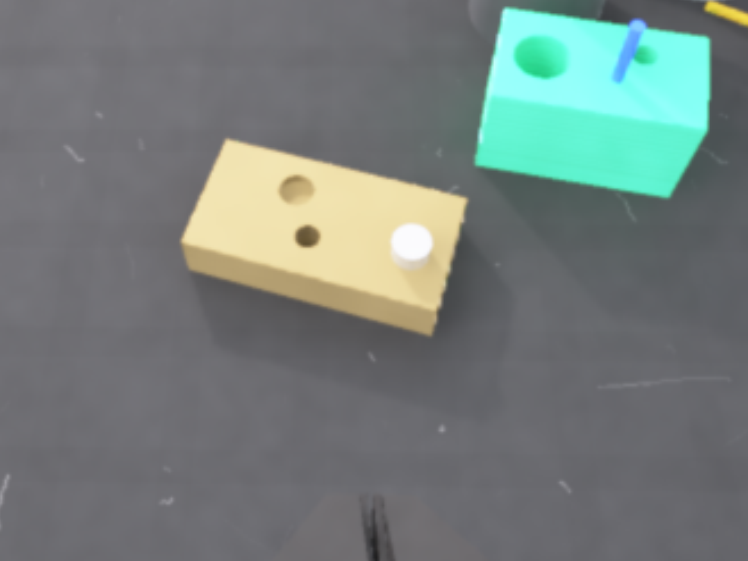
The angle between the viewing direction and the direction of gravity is 27°.
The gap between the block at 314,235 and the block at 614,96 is 3.6 centimeters.
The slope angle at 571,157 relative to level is 90°.
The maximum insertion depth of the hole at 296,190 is 0.5 centimeters.
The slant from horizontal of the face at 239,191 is 0°.
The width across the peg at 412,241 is 1.6 centimeters.
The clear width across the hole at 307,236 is 1.1 centimeters.
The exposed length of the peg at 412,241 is 1.0 centimeters.
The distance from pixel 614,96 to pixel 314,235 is 14.1 centimeters.
